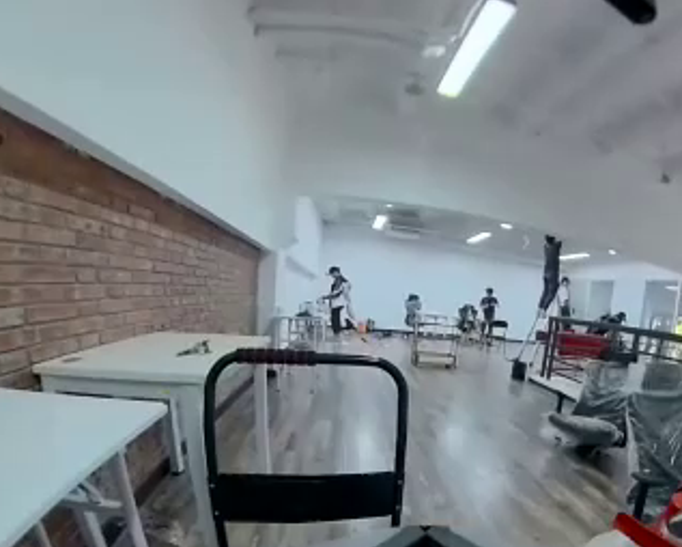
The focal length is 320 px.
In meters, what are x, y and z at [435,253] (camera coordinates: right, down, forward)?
(1.577, -0.390, 5.482)

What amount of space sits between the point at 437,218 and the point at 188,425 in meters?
5.187

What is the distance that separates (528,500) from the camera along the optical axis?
3.963 feet

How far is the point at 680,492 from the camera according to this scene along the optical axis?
178mm

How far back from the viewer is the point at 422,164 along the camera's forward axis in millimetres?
3855

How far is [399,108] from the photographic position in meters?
3.907

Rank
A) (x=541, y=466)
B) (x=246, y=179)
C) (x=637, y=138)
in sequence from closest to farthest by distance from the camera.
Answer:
(x=541, y=466) < (x=246, y=179) < (x=637, y=138)

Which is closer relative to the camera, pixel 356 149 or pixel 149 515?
pixel 149 515

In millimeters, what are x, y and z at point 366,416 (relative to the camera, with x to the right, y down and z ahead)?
(187, 1184, 2536)

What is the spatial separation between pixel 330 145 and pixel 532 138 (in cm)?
251.4

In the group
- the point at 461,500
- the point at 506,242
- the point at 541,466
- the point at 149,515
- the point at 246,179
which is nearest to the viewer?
the point at 149,515

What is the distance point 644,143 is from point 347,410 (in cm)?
485.0

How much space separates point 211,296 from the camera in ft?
7.891

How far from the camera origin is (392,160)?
3.865 metres

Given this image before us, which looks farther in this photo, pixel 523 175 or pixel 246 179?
pixel 523 175

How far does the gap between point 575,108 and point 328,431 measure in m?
4.268

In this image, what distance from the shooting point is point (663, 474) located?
0.818 meters

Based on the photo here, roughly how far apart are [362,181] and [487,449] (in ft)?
10.150

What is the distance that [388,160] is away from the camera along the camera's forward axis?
386.8 cm

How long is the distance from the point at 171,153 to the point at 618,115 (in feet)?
14.069

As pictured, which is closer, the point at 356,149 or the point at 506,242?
the point at 356,149

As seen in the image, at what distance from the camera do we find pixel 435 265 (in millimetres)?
5451

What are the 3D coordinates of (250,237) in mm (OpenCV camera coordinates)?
(-752, -308, 2852)
